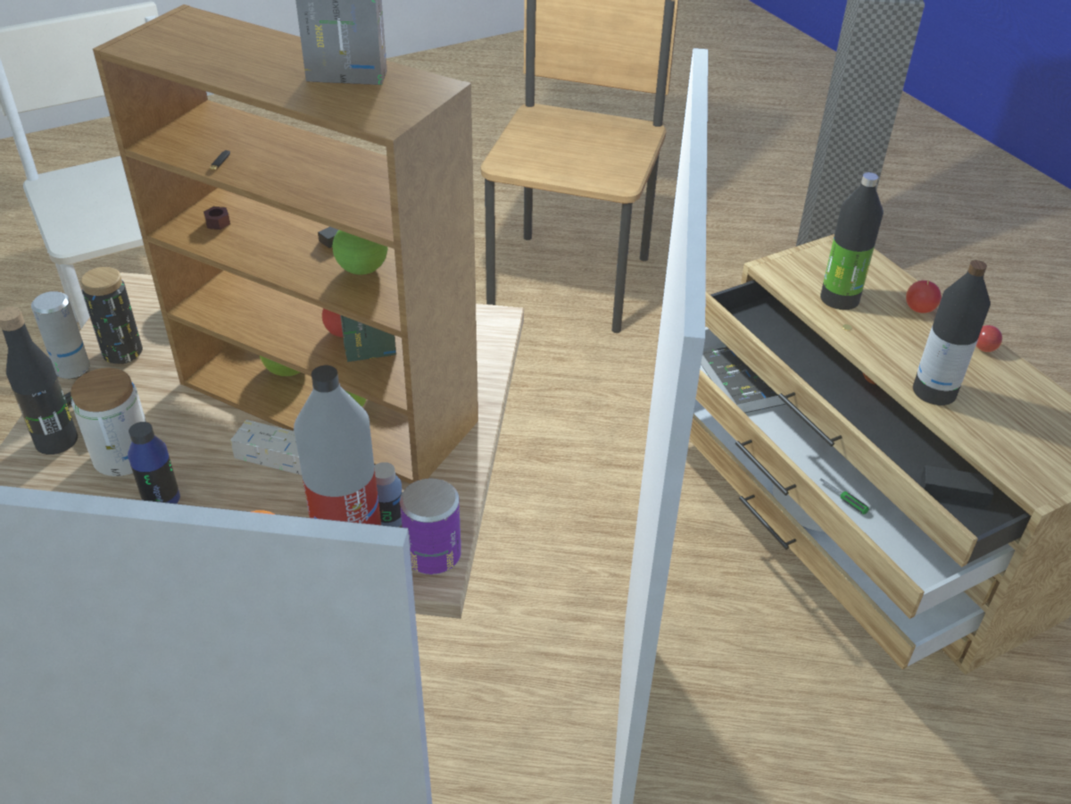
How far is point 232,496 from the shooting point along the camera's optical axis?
1.521 m

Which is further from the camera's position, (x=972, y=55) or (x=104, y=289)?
(x=972, y=55)

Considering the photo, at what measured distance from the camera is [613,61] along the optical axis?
9.992 ft

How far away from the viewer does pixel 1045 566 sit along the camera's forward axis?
2155 mm

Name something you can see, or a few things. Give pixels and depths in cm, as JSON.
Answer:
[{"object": "nut", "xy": [217, 217], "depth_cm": 151.3}]

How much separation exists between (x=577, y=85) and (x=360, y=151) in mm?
3067

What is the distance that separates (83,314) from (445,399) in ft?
5.161

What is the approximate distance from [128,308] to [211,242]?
0.873 ft

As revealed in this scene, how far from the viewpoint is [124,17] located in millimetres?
2724

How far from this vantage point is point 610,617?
2408 mm

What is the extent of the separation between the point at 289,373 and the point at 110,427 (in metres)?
0.287

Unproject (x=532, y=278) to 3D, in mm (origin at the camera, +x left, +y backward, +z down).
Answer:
(10, -3351, -377)

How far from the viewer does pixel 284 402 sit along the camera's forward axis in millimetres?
1652

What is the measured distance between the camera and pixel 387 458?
1.567 meters

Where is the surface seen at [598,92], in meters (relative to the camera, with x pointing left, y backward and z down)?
(-0.245, -4.281, -1.206)

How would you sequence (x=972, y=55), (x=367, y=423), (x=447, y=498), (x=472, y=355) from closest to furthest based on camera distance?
(x=367, y=423) < (x=447, y=498) < (x=472, y=355) < (x=972, y=55)

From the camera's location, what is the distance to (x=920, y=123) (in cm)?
413.9
